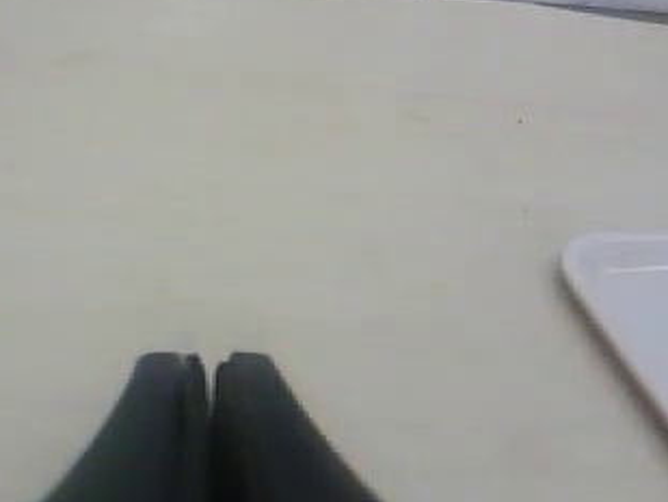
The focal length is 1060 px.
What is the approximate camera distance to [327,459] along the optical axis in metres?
0.09

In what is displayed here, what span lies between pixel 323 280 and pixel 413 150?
0.12 m

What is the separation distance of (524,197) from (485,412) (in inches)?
6.07

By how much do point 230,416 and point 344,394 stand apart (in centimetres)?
29.3

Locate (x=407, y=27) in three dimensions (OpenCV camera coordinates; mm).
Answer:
(45, -138, 659)

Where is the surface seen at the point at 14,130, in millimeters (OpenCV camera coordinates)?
(-150, -56, 486)

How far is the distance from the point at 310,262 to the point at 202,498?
34.9 cm

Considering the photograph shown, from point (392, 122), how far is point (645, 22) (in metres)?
0.27

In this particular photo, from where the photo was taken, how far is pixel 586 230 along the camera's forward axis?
509 millimetres

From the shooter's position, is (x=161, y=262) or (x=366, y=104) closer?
(x=161, y=262)

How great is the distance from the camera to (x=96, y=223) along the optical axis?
0.44 metres

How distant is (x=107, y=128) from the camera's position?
19.81 inches

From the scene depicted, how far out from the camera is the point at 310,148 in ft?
1.71

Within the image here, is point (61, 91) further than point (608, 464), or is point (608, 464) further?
point (61, 91)

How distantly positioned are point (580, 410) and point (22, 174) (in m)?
0.25

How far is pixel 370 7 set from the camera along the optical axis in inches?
26.53

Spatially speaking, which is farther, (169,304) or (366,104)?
(366,104)

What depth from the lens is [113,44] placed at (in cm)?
57.3

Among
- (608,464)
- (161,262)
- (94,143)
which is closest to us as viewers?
(608,464)

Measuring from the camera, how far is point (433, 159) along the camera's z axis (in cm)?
53.7

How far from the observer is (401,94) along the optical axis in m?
0.59

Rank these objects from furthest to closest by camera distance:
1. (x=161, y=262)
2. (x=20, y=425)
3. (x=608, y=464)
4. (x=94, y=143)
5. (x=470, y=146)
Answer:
(x=470, y=146) → (x=94, y=143) → (x=161, y=262) → (x=608, y=464) → (x=20, y=425)

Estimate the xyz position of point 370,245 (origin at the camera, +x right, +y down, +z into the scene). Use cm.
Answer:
(1.6, -0.2, 46.6)
